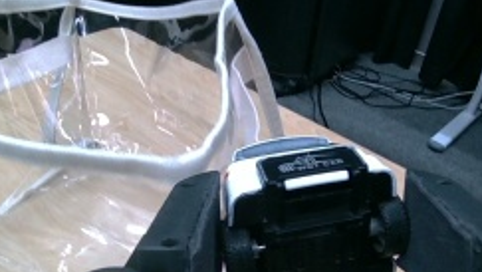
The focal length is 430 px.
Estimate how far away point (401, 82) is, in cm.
205.5
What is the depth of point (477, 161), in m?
1.65
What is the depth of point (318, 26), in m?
1.62
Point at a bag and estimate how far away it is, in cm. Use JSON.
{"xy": [74, 98], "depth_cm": 41.7}
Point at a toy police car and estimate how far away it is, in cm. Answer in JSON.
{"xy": [316, 231], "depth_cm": 9.0}
